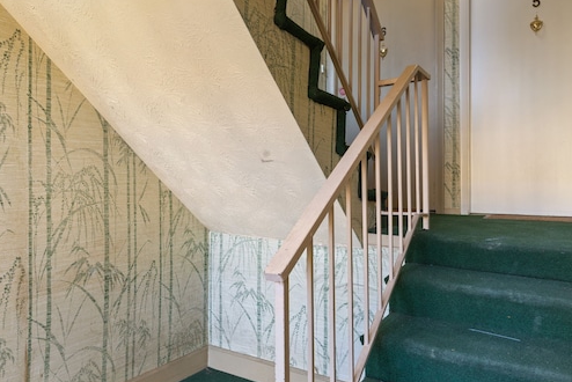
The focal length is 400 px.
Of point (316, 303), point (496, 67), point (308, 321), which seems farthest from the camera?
point (496, 67)

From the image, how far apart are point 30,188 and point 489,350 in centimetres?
183

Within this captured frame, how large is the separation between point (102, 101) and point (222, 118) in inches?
24.2

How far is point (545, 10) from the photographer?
8.61 feet

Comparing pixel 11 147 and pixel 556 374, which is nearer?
pixel 556 374

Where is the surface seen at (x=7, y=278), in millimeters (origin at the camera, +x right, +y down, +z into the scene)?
(-1109, 347, 1563)

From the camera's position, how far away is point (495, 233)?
6.66 ft

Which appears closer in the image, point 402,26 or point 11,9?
point 11,9

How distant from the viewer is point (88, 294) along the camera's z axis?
6.12 feet

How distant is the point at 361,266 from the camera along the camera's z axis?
2.10 m

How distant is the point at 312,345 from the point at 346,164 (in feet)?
1.75

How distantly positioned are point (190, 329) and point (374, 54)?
6.33 feet

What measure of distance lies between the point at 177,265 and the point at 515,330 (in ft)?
5.52

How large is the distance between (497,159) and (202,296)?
7.10 ft

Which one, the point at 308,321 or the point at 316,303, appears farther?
the point at 316,303

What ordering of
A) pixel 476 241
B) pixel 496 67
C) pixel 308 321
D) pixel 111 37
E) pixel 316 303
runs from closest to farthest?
pixel 308 321 < pixel 111 37 < pixel 476 241 < pixel 316 303 < pixel 496 67

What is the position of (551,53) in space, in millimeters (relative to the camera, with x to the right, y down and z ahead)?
(1684, -875, 2618)

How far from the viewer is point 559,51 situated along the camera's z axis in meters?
2.60

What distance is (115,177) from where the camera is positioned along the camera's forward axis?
194 cm

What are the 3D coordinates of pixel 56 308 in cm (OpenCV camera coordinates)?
(-101, 52, 174)

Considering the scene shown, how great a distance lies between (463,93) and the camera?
9.26ft

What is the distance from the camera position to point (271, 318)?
2.40m

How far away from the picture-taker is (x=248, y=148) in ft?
5.50
